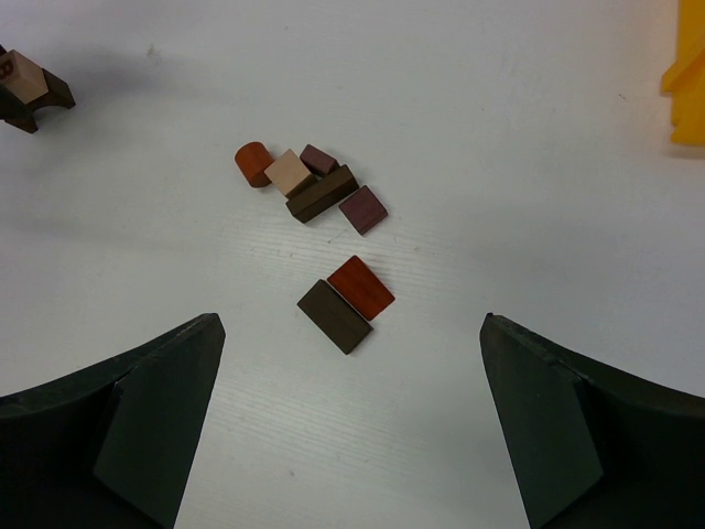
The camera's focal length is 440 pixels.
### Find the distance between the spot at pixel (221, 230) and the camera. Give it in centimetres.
39.3cm.

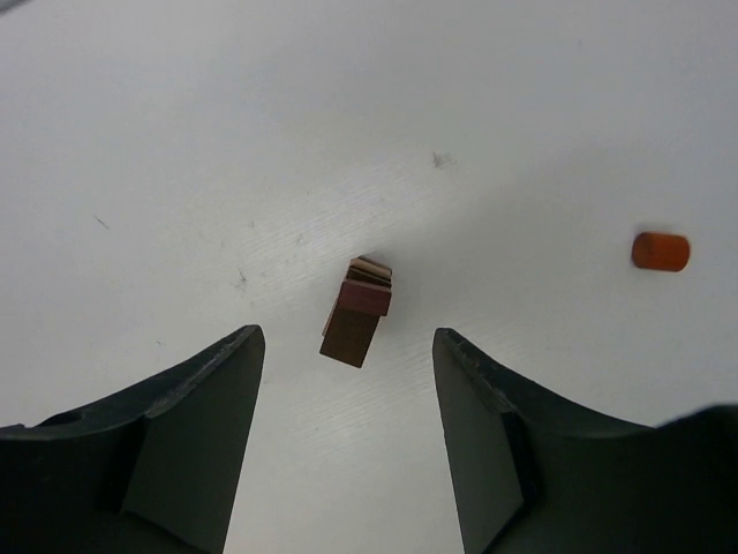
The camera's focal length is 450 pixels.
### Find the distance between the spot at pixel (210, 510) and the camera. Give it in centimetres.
10.2cm.

